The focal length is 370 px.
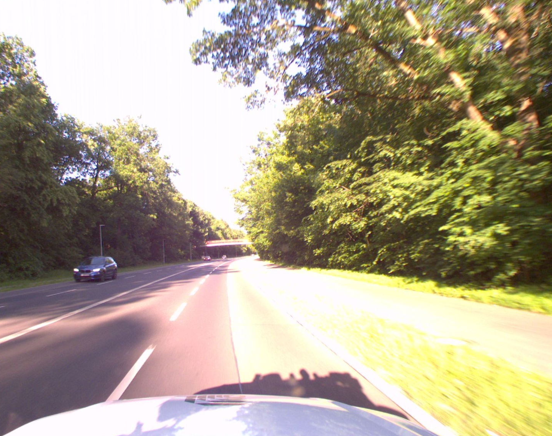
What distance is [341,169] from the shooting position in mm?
22610

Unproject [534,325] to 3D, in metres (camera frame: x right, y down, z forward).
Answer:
(4.68, 2.01, 7.75)

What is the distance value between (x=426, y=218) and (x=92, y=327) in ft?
43.6

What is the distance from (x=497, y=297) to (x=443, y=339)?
4904 mm

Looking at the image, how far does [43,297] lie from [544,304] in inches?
602

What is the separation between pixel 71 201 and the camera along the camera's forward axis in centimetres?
2864

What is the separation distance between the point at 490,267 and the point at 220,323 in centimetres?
915

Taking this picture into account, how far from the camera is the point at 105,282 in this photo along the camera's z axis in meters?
21.3

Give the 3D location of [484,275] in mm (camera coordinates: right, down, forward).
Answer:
(6674, 1937, 13621)

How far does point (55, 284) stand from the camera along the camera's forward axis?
1930cm

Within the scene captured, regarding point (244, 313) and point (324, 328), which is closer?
point (324, 328)

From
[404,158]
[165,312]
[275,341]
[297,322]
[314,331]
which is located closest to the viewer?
[275,341]

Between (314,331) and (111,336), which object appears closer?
(111,336)

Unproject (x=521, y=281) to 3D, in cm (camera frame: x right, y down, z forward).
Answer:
(669, 181, 1170)

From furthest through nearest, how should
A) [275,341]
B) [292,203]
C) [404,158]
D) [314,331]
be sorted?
[292,203]
[404,158]
[314,331]
[275,341]

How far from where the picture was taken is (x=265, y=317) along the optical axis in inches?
357

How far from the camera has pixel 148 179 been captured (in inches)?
2070

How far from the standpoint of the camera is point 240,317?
29.2 feet

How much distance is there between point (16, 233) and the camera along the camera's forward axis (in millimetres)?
24836

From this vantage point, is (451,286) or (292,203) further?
(292,203)

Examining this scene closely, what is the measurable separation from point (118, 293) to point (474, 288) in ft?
41.5

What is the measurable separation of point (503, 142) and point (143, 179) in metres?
40.4

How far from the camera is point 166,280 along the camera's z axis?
22204mm
